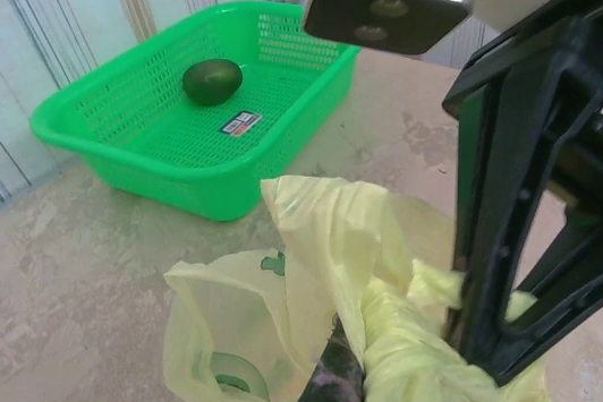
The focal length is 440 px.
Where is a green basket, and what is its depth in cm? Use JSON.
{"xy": [160, 146], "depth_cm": 55.2}
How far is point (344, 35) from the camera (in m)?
0.13
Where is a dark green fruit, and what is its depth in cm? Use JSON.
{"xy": [210, 80], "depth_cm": 58.4}
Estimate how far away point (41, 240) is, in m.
0.44
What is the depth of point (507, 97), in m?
0.12
